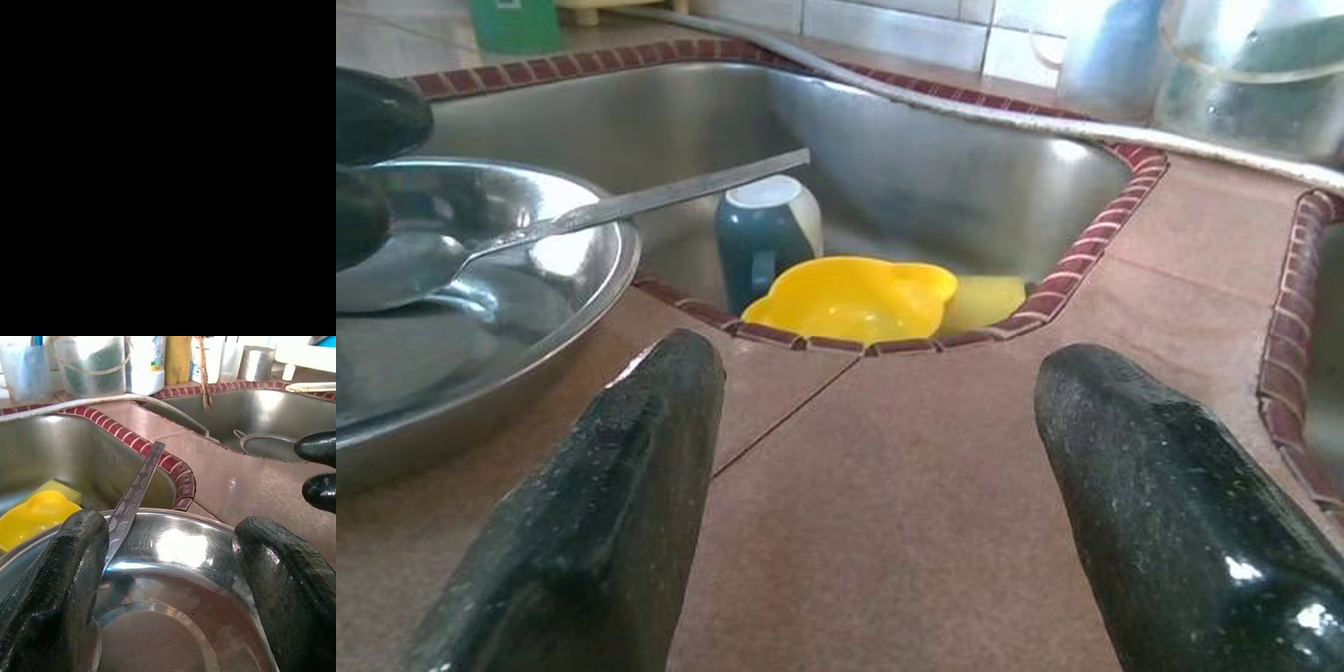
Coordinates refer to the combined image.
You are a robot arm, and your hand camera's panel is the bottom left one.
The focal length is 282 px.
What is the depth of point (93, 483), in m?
0.462
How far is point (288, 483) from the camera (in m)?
0.257
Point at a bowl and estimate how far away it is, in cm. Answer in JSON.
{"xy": [163, 553], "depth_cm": 16.1}
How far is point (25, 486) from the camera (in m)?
0.464
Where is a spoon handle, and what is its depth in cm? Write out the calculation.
Position in the image: (133, 492)
Edge pixels: (118, 500), (137, 509)
Apparent size = sqrt((137 - 118)^2 + (509 - 500)^2) = 21 px
Physical size ≈ 1.3 cm
Depth = focal length * physical size / apparent size = 282 * 1.3 / 21 = 17.5 cm
